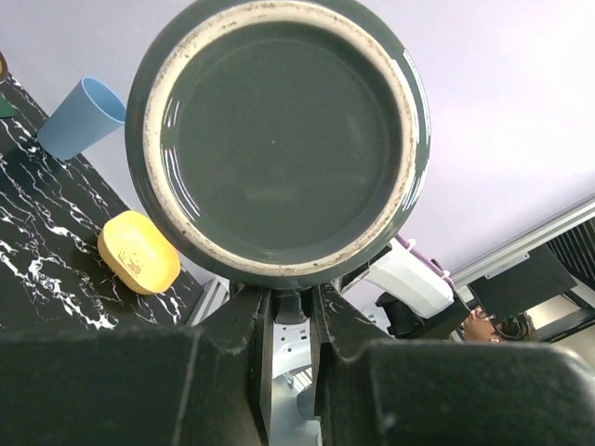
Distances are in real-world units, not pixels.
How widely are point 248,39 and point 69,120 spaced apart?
1.967ft

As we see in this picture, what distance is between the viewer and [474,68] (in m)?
0.67

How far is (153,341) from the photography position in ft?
0.11

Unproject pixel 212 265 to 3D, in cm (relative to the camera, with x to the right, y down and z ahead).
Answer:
(-2.4, 1.1, 10.2)

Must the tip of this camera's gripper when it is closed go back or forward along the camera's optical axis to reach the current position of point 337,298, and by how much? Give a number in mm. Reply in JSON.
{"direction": "back", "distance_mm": 46}

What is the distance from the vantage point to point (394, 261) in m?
0.40

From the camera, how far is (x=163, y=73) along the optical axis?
8.6 centimetres

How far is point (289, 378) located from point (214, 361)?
88.9 cm

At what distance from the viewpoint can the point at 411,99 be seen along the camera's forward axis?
0.296 feet

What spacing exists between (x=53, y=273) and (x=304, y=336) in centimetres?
34.7

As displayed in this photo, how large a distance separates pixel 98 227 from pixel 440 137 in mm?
650

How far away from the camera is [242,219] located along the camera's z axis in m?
0.10

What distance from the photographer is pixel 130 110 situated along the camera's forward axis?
9.1cm

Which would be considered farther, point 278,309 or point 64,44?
point 64,44

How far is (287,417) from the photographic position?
0.76 metres

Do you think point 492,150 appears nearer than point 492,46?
No

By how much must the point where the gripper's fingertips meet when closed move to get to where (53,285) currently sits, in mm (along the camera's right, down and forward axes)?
(-315, 57, 314)

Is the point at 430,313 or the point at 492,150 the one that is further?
the point at 492,150

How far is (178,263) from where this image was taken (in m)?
0.67

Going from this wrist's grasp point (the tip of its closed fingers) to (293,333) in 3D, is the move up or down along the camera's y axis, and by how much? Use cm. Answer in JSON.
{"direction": "down", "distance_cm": 13.2}

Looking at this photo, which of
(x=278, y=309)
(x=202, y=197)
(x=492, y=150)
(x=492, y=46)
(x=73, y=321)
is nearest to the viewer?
(x=202, y=197)

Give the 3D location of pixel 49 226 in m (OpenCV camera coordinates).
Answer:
(-0.354, 0.000, 0.509)

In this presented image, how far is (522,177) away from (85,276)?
0.82 m

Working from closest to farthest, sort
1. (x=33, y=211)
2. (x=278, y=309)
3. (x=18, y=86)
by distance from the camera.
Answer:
(x=278, y=309) → (x=33, y=211) → (x=18, y=86)

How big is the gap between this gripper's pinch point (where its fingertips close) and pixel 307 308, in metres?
0.03

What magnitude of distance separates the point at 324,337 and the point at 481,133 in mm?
758

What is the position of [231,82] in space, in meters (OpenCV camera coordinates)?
(-0.017, -0.035, 0.088)
